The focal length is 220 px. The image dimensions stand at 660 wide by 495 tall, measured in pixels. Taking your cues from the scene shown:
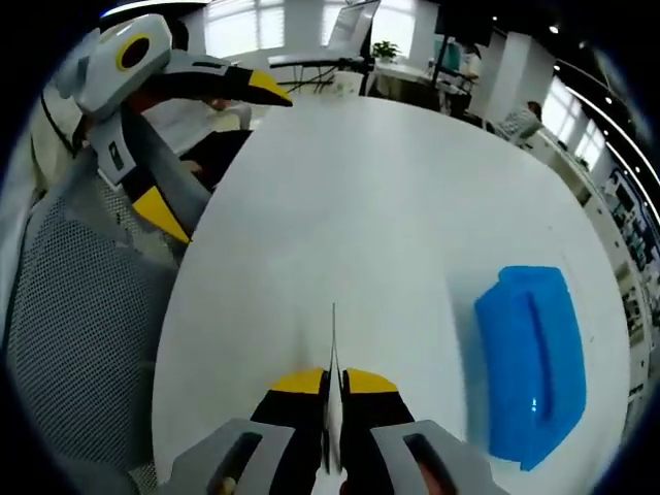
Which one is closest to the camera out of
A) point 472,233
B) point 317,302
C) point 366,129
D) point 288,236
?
point 317,302

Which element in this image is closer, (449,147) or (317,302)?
(317,302)

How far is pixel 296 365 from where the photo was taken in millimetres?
142

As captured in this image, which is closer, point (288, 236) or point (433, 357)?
point (433, 357)

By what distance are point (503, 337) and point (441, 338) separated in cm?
5.5

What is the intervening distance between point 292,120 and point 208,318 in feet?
1.242

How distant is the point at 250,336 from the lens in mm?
150

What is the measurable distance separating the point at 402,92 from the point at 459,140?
2317 millimetres

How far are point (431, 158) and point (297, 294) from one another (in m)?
0.309

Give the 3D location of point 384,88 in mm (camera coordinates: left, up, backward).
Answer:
(-664, 2298, -2114)

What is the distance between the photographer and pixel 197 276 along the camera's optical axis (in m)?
0.171

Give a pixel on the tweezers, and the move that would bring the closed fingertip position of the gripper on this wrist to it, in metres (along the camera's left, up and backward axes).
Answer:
(333, 339), offset (0.004, 0.007, -0.026)

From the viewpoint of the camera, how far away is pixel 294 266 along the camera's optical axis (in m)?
0.184

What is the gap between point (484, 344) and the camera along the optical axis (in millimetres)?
151

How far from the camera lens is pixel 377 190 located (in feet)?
0.802

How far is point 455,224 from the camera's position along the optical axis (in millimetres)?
227

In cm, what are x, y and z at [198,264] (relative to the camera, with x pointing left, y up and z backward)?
(12.7, -0.1, -17.7)

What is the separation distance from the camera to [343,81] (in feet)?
1.258
